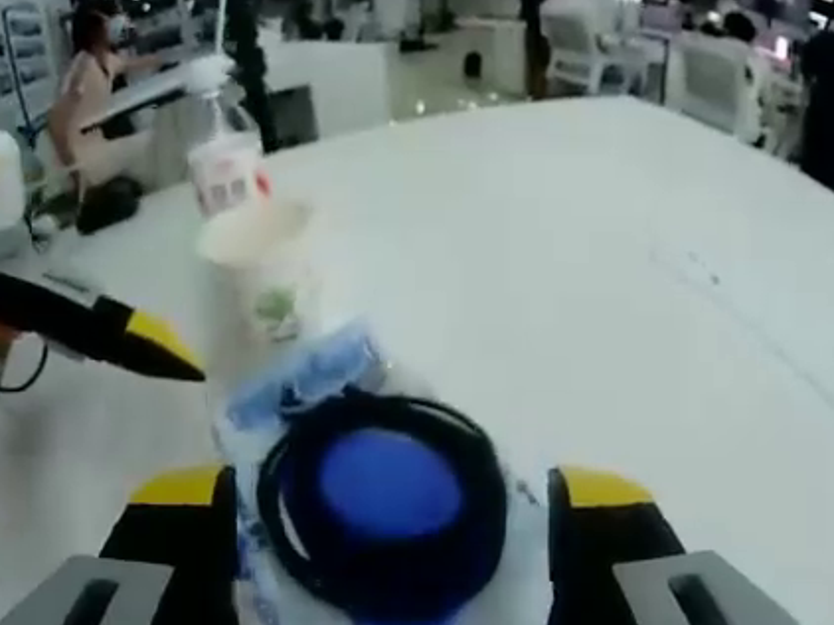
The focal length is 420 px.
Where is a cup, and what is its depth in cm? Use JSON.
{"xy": [271, 317], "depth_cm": 23.3}
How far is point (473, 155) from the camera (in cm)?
50.7
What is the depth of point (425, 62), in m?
4.422
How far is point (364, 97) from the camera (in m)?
1.926
